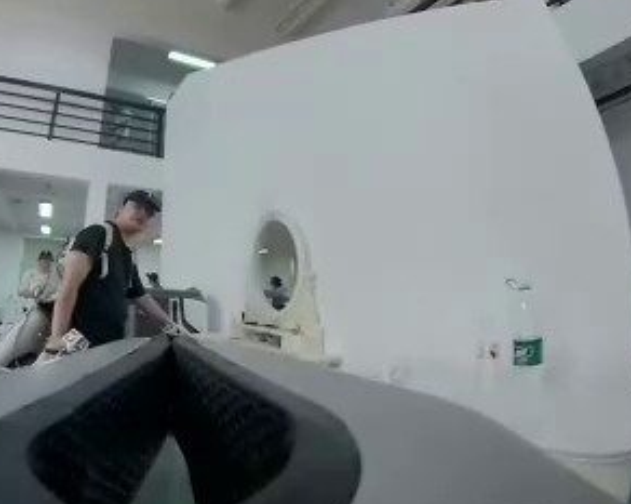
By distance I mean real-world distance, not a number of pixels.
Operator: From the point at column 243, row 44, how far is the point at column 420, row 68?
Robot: The distance is about 5.23 meters.
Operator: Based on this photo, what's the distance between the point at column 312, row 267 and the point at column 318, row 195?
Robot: 0.40 meters or so.
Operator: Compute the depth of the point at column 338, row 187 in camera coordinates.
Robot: Approximately 1.78 meters.
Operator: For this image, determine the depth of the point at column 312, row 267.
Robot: The depth is 1.92 meters.
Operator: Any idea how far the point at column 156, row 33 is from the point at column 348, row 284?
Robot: Straight line: 5.14 meters.
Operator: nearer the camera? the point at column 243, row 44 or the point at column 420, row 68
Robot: Looks like the point at column 420, row 68.
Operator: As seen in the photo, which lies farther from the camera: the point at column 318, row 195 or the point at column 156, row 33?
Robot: the point at column 156, row 33
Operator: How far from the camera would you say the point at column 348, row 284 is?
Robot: I'd say 1.73 meters.
